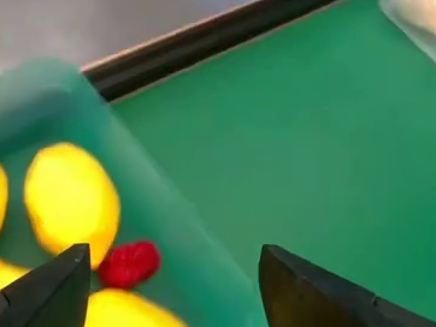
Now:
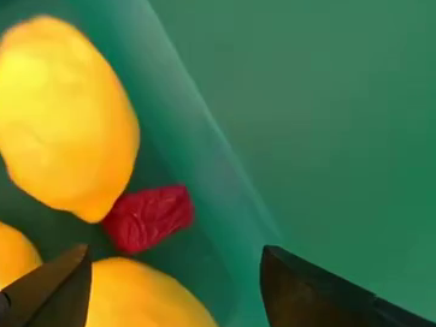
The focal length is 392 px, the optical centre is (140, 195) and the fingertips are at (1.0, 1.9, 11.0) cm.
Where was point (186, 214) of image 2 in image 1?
[155, 260]
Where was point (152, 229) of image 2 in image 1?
[131, 269]
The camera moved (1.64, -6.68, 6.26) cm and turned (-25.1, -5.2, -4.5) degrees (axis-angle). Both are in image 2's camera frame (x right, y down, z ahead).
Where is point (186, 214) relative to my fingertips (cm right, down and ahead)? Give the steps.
In image 1: (155, 260)
Lens distortion: small
With the camera's turn undone = (155, 260) rotated by (25.1, 5.2, 4.5) degrees = (194, 87)
Parallax in y = 87 - 214 = -127 px
Pixels from centre = 87 - 195 = -108 px
Depth = (focal length · move down - pixels from centre · move ahead) / parallax = (392 · (-6.68) - (-108) · 6.26) / (-127) = (-2618.56 - (-676.08)) / (-127) = -1942.48 / (-127) = 15.3 cm
Right of the camera = (x - centre x) · depth / focal length = (186 - 140) · 15.3 / 392 = 1.8 cm
Down from the camera = (y - centre y) · depth / focal length = (214 - 195) · 15.3 / 392 = 0.7 cm
From the fingertips = (right, down, depth) - fingertips = (1.8, 0.7, 15.3) - (1.0, 1.9, 11.0) = (0.8, -1.2, 4.3) cm
Between the fingers? no
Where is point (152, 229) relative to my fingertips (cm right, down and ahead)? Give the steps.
In image 1: (131, 269)
Lens distortion: small
With the camera's turn undone = (131, 269) rotated by (25.1, 5.2, 4.5) degrees = (168, 95)
Parallax in y = 95 - 229 = -134 px
Pixels from centre = 95 - 195 = -100 px
Depth = (focal length · move down - pixels from centre · move ahead) / parallax = (392 · (-6.68) - (-100) · 6.26) / (-134) = (-2618.56 - (-626)) / (-134) = -1992.56 / (-134) = 14.9 cm
Right of the camera = (x - centre x) · depth / focal length = (152 - 140) · 14.9 / 392 = 0.5 cm
Down from the camera = (y - centre y) · depth / focal length = (229 - 195) · 14.9 / 392 = 1.3 cm
From the fingertips = (right, down, depth) - fingertips = (0.5, 1.3, 14.9) - (1.0, 1.9, 11.0) = (-0.5, -0.6, 3.9) cm
Between the fingers? no
